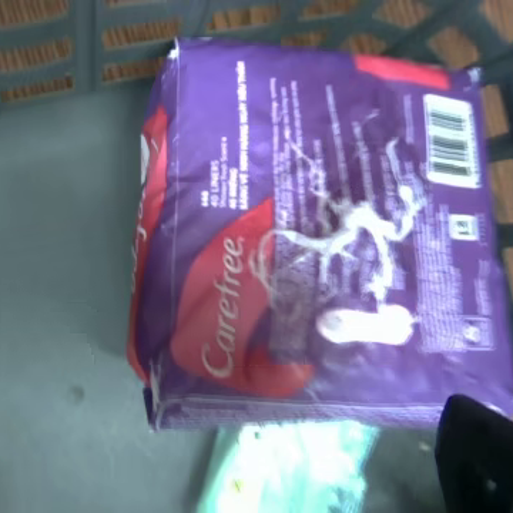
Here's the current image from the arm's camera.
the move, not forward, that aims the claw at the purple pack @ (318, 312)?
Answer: To point right at the purple pack, I need to shift 3.7 centimeters right and 0.1 centimeters up.
